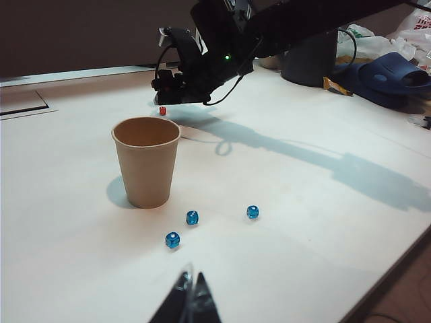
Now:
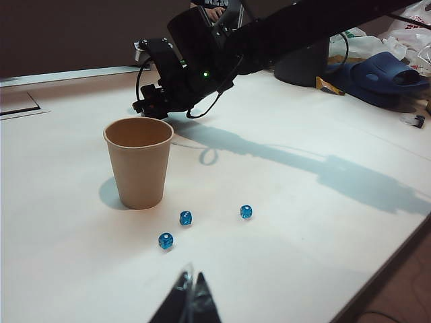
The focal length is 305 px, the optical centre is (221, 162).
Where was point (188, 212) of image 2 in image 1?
[195, 212]
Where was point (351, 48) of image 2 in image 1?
[359, 48]
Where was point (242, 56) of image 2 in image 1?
moved
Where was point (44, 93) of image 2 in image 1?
[54, 92]
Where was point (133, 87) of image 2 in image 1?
[143, 85]
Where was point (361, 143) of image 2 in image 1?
[369, 144]
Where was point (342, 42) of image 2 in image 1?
[350, 42]
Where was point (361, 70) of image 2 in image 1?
[369, 71]
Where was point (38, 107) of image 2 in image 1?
[47, 106]
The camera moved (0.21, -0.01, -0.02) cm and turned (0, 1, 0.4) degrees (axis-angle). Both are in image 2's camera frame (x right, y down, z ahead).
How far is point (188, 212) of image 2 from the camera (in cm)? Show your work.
In image 1: (195, 212)
Lens distortion: small
Without the rotation = (195, 212) rotated by (0, -1, -0.4) degrees = (190, 212)
Shift in x = 190 - 188 = 2 px, too small to triangulate
Estimated depth ≈ 35.7 cm
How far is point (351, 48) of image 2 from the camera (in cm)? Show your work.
In image 1: (359, 48)
Lens distortion: small
Without the rotation = (359, 48) rotated by (0, -1, -0.4) degrees = (352, 48)
Shift in x = 352 - 351 = 1 px, too small to triangulate
Estimated depth ≈ 91.6 cm
